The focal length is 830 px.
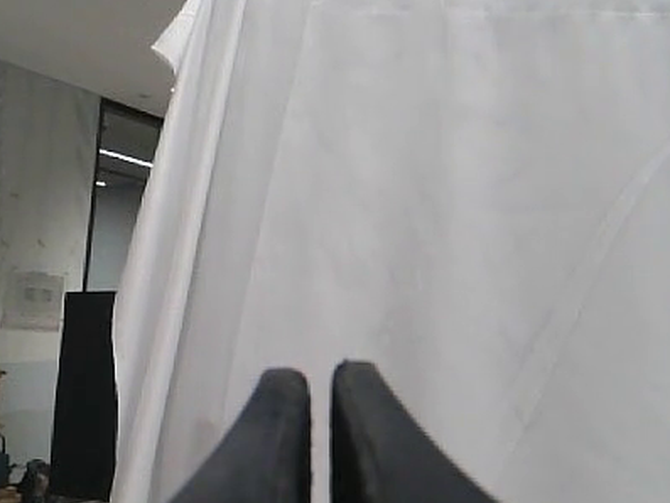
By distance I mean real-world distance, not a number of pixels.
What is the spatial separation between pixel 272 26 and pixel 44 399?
4566 mm

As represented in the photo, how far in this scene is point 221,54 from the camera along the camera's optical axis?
41.80 inches

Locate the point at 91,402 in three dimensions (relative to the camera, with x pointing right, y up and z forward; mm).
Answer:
(-442, -274, 1499)

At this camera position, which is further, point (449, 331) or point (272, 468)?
point (449, 331)

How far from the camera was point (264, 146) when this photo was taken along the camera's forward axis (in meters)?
1.03

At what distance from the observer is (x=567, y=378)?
31.73 inches

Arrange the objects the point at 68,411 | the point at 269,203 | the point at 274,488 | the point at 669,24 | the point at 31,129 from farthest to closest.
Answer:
the point at 31,129 → the point at 68,411 → the point at 269,203 → the point at 669,24 → the point at 274,488

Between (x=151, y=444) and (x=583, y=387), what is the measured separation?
52.7cm

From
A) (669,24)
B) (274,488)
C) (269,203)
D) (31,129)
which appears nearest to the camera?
(274,488)

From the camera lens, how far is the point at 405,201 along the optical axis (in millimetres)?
934

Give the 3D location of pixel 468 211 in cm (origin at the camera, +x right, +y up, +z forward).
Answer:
(14.1, 4.2, 89.0)

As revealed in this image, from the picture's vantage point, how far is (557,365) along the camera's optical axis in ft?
2.67

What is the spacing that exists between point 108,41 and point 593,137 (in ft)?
14.13

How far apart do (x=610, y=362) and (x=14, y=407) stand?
4.76 meters

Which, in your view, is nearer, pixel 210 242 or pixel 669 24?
pixel 669 24

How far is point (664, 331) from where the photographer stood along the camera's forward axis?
30.11 inches

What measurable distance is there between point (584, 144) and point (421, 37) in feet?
0.78

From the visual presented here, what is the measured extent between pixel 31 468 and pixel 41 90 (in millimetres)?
2351

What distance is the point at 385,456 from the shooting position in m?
0.09

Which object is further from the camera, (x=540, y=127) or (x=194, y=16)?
(x=194, y=16)

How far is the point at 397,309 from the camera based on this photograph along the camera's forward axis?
918mm

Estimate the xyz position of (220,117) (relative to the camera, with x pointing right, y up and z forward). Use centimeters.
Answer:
(-14.5, 17.0, 104.1)

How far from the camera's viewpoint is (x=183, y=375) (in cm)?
103.0
